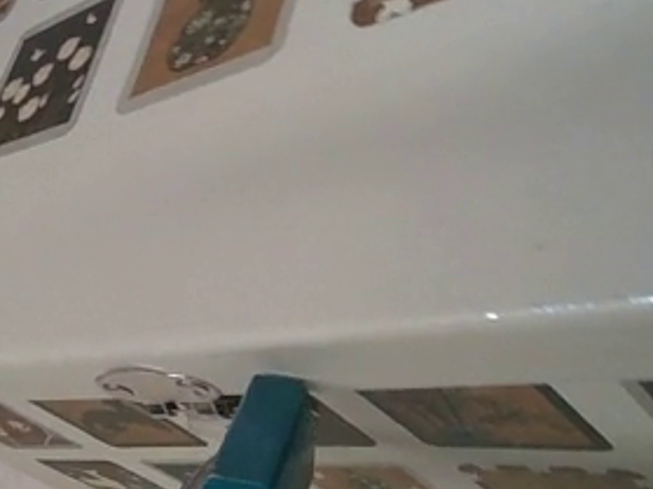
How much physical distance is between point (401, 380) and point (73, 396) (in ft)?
0.214

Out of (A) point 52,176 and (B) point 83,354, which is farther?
(A) point 52,176

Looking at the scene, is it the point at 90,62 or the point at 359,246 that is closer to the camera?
the point at 359,246

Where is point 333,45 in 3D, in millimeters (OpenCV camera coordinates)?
(1, -28, 134)

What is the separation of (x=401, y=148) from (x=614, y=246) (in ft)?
0.103

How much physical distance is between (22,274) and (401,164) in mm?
75

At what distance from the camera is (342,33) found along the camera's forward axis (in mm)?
133

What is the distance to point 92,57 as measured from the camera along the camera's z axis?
18.0 centimetres

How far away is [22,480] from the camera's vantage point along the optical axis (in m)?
0.263

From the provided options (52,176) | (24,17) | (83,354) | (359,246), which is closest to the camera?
(359,246)

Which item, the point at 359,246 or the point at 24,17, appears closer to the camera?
the point at 359,246

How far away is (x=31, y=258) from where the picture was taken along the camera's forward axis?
0.155 meters

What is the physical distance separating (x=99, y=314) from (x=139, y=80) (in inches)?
1.90

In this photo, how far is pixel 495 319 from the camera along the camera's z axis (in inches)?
3.81

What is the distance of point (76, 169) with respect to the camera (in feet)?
0.529

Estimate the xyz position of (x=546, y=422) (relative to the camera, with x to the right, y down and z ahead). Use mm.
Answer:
(27, 22, 119)

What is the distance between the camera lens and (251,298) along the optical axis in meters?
0.118

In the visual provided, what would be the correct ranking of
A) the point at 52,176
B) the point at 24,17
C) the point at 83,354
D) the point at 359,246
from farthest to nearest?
the point at 24,17 > the point at 52,176 > the point at 83,354 > the point at 359,246

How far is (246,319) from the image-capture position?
11.6cm

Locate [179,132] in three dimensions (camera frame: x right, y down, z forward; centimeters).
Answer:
(-2.4, -1.8, 14.7)

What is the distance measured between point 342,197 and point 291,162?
1.3cm

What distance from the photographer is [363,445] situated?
14.2 cm

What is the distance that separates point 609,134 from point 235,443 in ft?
0.174
